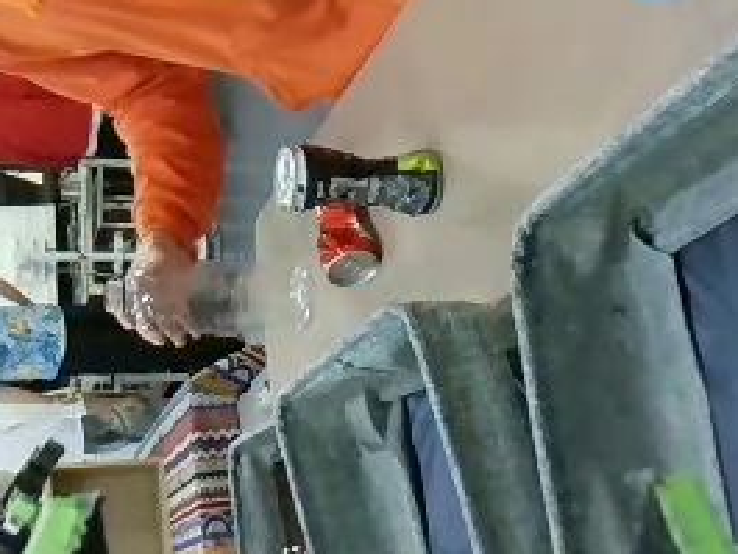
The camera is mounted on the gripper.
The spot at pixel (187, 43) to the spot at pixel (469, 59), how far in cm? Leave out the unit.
40
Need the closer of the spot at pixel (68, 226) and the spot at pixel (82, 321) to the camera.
spot at pixel (82, 321)
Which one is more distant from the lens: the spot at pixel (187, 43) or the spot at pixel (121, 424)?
spot at pixel (121, 424)
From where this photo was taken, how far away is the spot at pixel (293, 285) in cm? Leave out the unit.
120
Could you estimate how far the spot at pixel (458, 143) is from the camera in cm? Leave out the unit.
78
